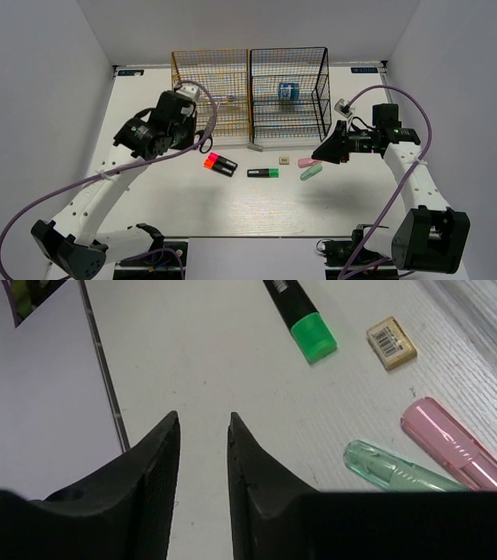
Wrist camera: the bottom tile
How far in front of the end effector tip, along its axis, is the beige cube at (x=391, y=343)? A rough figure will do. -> About 12 centimeters.
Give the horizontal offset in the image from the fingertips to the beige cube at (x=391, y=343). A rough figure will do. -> Right by 13 centimeters.
